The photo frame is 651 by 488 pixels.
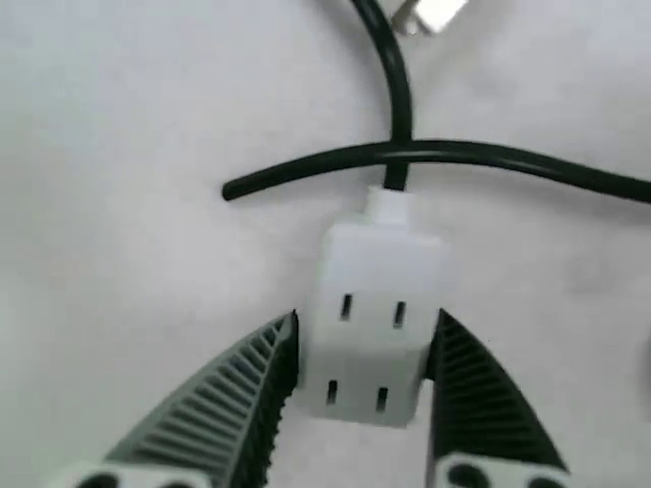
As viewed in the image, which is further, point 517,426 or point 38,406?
point 38,406

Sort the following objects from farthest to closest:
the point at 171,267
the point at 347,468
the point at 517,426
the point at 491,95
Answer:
the point at 347,468
the point at 171,267
the point at 491,95
the point at 517,426

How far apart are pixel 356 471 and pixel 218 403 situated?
0.076m

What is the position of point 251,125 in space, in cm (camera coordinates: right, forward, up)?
(-1.5, 11.1, 2.7)

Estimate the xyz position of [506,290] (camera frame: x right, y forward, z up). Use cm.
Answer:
(5.0, 12.0, -1.3)

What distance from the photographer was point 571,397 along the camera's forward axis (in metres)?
0.135

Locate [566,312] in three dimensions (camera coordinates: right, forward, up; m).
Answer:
(0.066, 0.123, -0.020)

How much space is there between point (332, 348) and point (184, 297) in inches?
1.80

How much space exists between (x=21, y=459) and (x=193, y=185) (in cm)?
11.6

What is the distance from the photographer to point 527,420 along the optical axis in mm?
84

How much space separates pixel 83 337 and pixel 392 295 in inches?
3.54

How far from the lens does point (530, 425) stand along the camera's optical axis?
8.3 centimetres

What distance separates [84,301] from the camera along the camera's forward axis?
0.129 meters

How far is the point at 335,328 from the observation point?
10.7 centimetres

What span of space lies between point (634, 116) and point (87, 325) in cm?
14.9

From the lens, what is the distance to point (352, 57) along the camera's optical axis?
4.15 inches

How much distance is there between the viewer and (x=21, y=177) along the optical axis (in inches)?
4.58

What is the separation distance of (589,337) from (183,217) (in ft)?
0.372

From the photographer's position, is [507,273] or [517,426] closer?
[517,426]

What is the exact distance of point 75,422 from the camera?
0.482ft

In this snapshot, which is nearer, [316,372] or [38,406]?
[316,372]

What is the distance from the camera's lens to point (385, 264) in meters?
0.102

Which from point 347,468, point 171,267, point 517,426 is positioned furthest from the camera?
point 347,468
